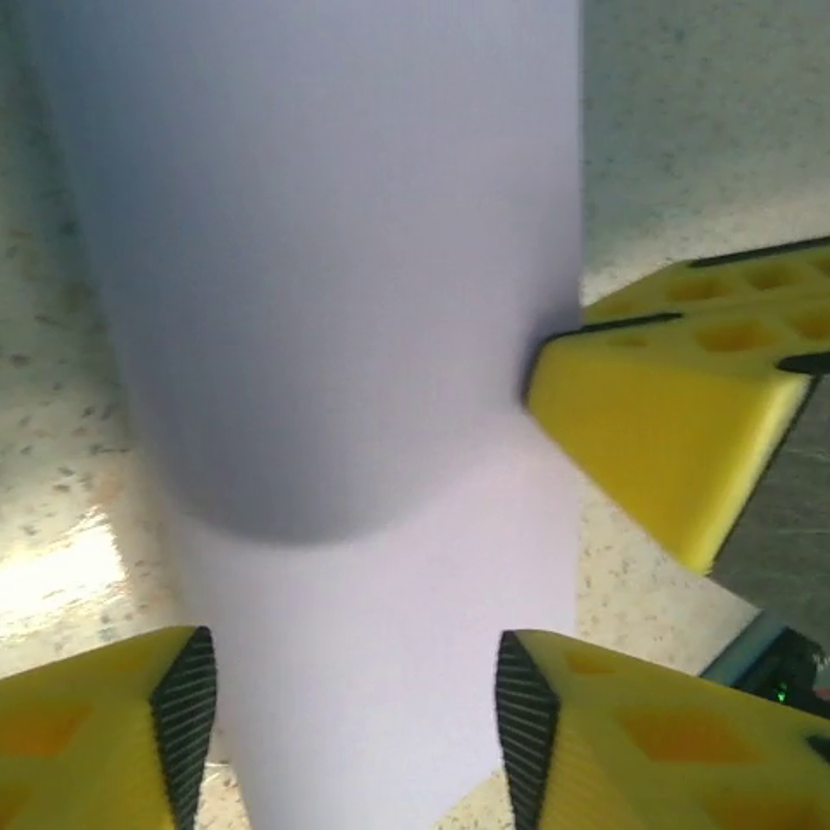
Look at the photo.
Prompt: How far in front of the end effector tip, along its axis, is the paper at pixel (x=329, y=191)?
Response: 2.7 cm

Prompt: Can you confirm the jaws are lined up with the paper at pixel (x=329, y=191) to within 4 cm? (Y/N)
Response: N

